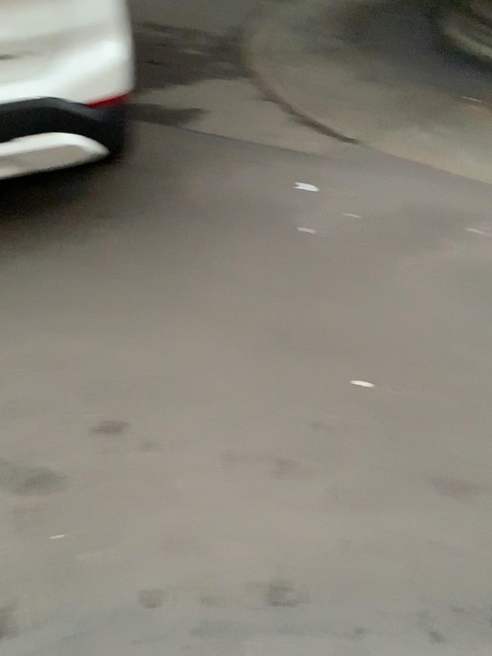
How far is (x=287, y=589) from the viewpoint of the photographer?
5.07 ft

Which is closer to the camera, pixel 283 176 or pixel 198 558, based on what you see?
pixel 198 558

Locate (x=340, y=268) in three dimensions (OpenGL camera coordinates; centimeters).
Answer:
(32, 21, -257)

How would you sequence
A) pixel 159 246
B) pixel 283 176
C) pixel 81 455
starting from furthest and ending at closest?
pixel 283 176, pixel 159 246, pixel 81 455

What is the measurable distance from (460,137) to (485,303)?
4.57 feet

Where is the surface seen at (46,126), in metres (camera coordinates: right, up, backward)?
(-0.68, 0.69, -2.52)

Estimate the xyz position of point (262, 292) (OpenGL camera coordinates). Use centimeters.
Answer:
(5, 12, -244)

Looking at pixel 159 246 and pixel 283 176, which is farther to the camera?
pixel 283 176

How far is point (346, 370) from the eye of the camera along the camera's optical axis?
83.4 inches

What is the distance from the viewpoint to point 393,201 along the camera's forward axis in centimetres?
298

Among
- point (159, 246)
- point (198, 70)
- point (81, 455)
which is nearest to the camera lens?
point (81, 455)

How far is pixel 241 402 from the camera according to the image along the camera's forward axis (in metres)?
2.01

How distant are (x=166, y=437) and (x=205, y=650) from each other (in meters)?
0.58

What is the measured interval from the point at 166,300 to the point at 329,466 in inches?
33.6

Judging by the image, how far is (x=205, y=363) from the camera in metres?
2.14

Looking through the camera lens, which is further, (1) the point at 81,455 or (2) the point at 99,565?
(1) the point at 81,455

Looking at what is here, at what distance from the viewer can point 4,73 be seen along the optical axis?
7.91 ft

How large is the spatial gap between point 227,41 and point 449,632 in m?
4.24

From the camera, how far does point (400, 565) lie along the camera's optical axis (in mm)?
1595

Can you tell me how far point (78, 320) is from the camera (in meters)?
2.31

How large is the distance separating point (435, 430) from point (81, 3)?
1800 millimetres

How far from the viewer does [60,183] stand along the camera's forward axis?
3165mm

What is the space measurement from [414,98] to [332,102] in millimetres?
433
